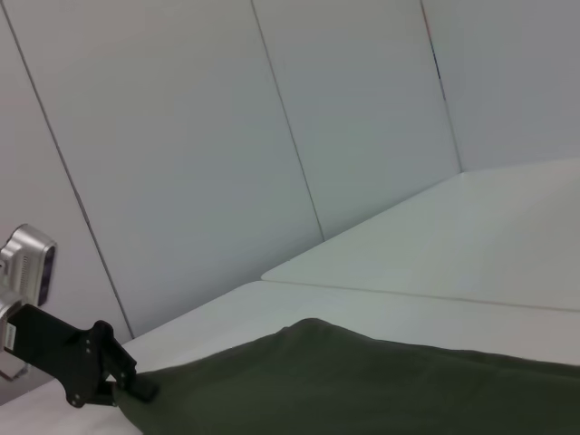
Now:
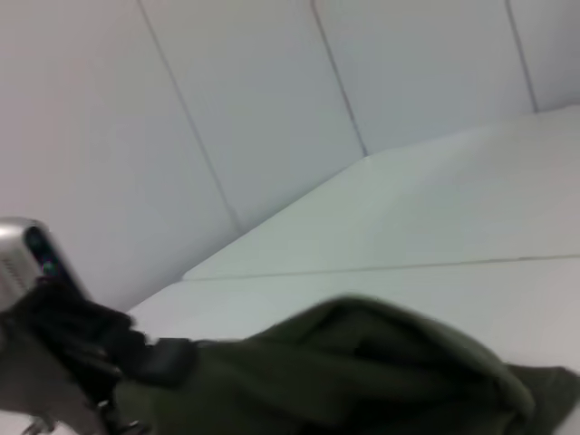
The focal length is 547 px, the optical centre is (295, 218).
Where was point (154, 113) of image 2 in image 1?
[252, 111]
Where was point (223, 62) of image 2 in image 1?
[325, 64]
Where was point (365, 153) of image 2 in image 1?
[461, 169]
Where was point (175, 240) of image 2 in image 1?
[258, 239]
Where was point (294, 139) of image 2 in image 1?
[389, 148]
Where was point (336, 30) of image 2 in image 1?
[446, 38]
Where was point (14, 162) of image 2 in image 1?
[117, 147]
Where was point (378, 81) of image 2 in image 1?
[485, 94]
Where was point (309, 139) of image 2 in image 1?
[404, 149]
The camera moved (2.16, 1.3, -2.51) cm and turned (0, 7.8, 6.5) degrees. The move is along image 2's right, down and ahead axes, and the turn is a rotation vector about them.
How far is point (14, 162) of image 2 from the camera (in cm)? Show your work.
Same point in image 1: (117, 147)
Lens distortion: small
Without the rotation = (117, 147) rotated by (0, -7.8, -6.5) degrees = (23, 169)
Parallax in x = 23 - 14 = 9 px, too small to triangulate
Depth ≈ 84.8 cm
